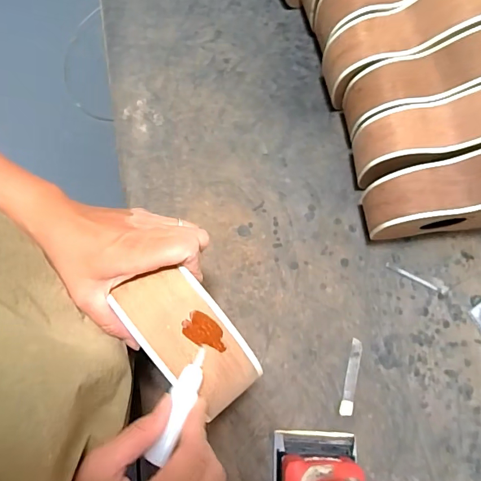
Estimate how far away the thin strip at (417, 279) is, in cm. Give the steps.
Edges: (386, 262), (448, 293)
True span ≈ 9.9 cm
Apparent span = √((448 − 386)² + (293 − 262)²) = 69 px
Focal length ≈ 410 px
Depth = focal length × true span ÷ apparent span = 410 × 9.9 ÷ 69 = 58.8 cm
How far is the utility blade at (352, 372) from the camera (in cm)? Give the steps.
Edges: (357, 338), (345, 416)
True span ≈ 10.7 cm
Apparent span = √((357 − 345)² + (416 − 338)²) = 79 px
Depth = focal length × true span ÷ apparent span = 410 × 10.7 ÷ 79 = 55.5 cm
